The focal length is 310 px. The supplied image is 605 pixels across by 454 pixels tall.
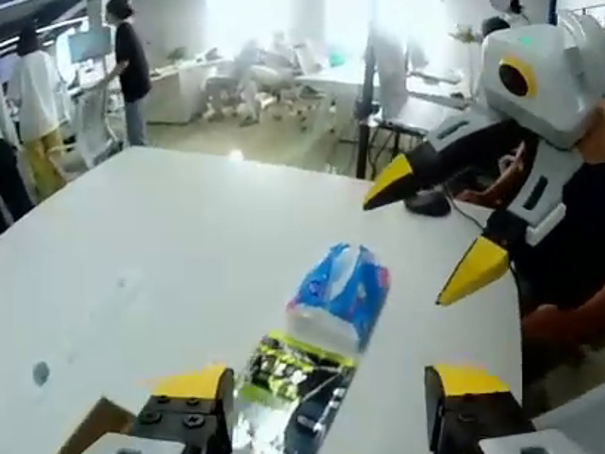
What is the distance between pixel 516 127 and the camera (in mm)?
171

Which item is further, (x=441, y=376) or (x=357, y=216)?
(x=357, y=216)

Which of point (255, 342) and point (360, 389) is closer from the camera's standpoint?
point (360, 389)

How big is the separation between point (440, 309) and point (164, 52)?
17.649 feet

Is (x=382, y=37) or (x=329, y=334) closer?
(x=329, y=334)

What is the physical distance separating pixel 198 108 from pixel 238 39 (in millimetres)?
1351

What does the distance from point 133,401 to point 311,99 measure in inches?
140.55

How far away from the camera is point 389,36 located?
735mm

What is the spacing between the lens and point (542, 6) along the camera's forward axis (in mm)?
2341

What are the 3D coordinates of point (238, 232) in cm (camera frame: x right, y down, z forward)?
(-11.5, 1.0, 55.6)

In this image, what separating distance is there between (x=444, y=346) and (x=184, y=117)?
408.1 cm

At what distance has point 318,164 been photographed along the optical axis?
2.632 metres

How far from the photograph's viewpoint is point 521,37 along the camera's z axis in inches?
4.79

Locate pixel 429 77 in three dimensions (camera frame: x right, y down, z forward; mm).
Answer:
(697, -849, 1509)

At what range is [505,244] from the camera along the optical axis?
144 mm

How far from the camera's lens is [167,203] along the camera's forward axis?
0.654 metres

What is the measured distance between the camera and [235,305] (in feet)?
1.381

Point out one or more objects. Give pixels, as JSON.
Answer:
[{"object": "box", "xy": [95, 429]}]
